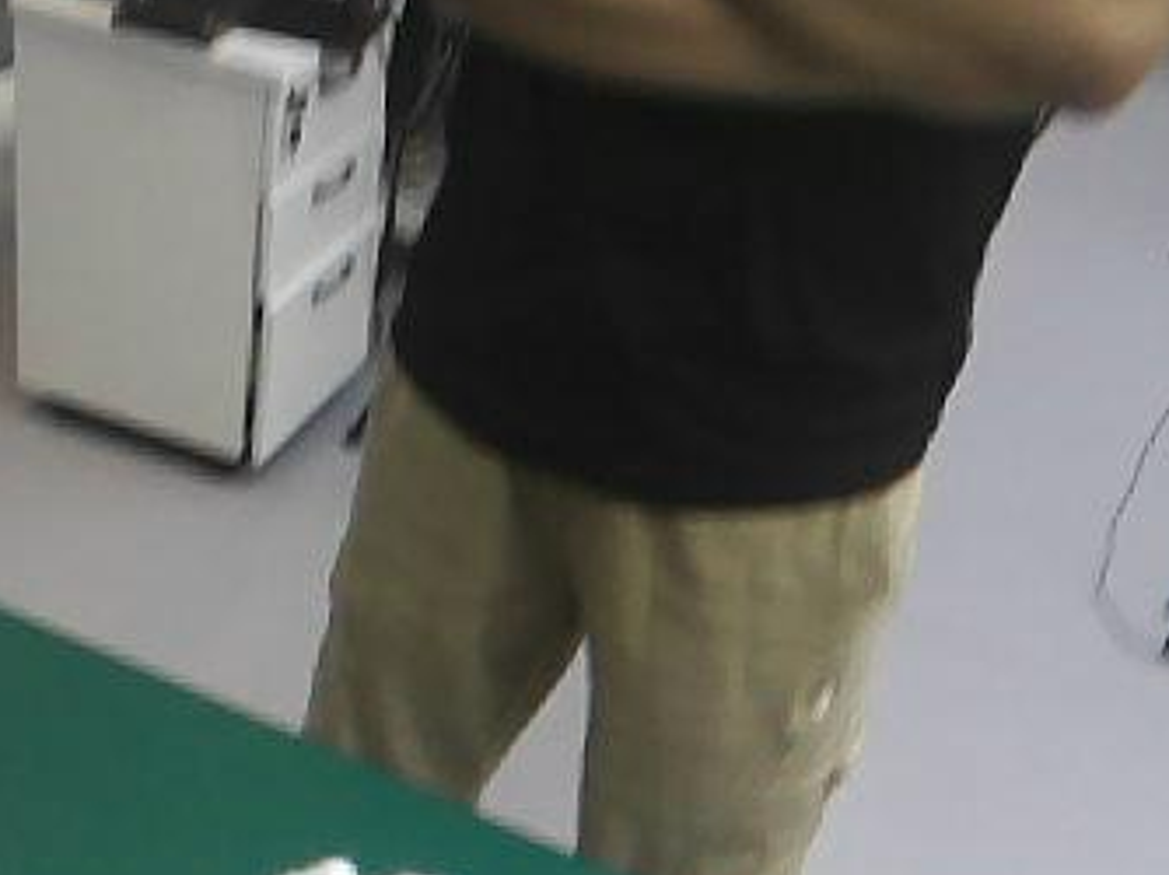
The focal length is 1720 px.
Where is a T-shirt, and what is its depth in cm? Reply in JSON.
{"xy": [687, 302], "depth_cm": 91.4}
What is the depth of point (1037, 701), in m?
2.319
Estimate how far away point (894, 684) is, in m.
2.311
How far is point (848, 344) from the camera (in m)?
0.912
